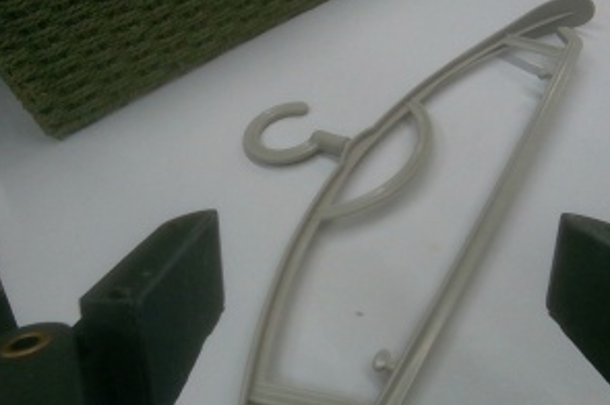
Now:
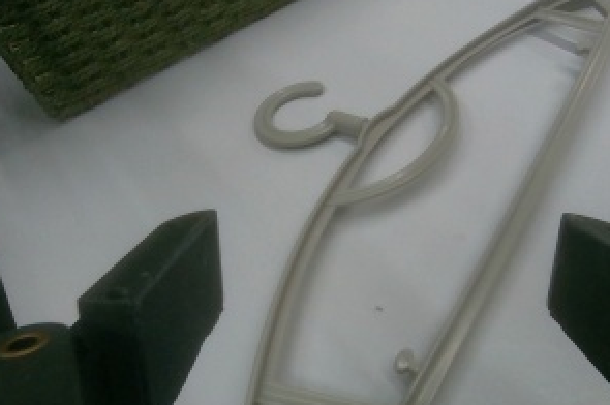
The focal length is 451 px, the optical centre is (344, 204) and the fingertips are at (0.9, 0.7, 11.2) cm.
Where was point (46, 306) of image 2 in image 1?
[46, 310]
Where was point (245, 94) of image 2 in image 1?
[234, 113]
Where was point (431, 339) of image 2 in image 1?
[405, 341]
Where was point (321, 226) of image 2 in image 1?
[306, 239]
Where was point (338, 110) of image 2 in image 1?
[321, 130]
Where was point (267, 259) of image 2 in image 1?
[257, 269]
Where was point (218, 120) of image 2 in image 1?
[209, 139]
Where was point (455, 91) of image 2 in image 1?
[430, 113]
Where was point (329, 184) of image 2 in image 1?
[314, 200]
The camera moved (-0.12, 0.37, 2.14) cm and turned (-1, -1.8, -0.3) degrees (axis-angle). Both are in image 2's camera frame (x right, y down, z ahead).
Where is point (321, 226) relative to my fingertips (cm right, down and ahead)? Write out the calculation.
In image 1: (306, 239)
Lens distortion: small
Corrected for the turn = (306, 239) rotated by (1, 1.8, 0.3) degrees = (320, 231)
Disparity in y = 231 - 226 = 5 px, too small to triangulate
Estimated depth ≈ 23.4 cm
Right of the camera = (x - centre x) · depth / focal length = (321 - 344) · 23.4 / 451 = -1.2 cm
Down from the camera = (y - centre y) · depth / focal length = (226 - 204) · 23.4 / 451 = 1.1 cm
From the fingertips = (right, down, depth) - fingertips = (-1.2, 1.1, 23.4) - (0.9, 0.7, 11.2) = (-2.1, 0.4, 12.2) cm
Between the fingers? no
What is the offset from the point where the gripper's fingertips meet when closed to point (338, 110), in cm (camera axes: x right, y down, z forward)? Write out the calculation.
In image 1: (321, 130)
Lens distortion: small
Corrected for the turn = (321, 130) rotated by (1, 1.8, 0.3) degrees = (336, 122)
Disparity in y = 122 - 110 = 12 px
Pixels from centre = 122 - 204 = -82 px
Depth = (focal length · move down - pixels from centre · move ahead) / disparity = (451 · 0.37 - (-82) · 2.14) / 12 = (166.87 - (-175.48)) / 12 = 342.35 / 12 = 28.5 cm
Right of the camera = (x - centre x) · depth / focal length = (338 - 344) · 28.5 / 451 = -0.4 cm
Down from the camera = (y - centre y) · depth / focal length = (110 - 204) · 28.5 / 451 = -5.9 cm
From the fingertips = (right, down, depth) - fingertips = (-0.4, -5.9, 28.5) - (0.9, 0.7, 11.2) = (-1.3, -6.6, 17.3) cm
Between the fingers? no
